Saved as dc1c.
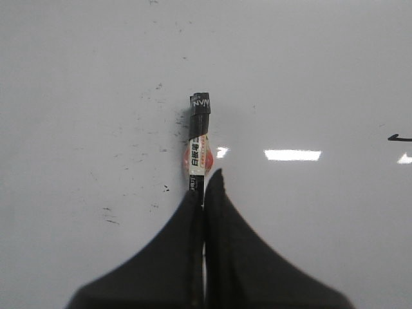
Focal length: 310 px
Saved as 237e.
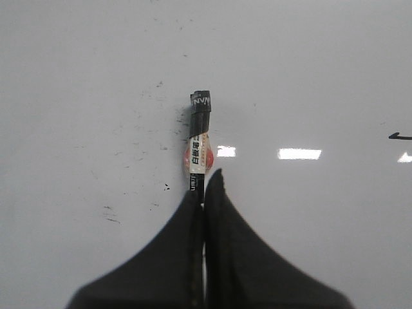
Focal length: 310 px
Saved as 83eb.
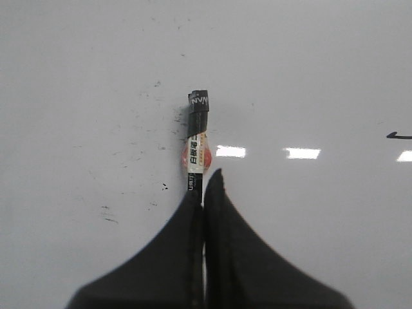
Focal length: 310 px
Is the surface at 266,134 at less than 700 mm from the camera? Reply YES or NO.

YES

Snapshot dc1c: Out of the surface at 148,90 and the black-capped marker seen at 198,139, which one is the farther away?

the surface at 148,90

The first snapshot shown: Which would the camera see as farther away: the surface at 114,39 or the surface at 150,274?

the surface at 114,39

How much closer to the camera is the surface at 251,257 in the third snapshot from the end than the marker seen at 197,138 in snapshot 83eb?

221 mm

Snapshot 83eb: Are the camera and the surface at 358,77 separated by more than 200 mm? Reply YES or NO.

YES

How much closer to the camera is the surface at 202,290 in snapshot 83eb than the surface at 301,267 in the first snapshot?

248 mm

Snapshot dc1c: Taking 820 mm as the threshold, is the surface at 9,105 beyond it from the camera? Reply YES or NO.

NO

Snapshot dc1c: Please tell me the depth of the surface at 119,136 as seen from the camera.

331 mm

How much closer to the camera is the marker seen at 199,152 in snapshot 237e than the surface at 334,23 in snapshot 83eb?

65 mm

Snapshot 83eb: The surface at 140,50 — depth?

347 mm

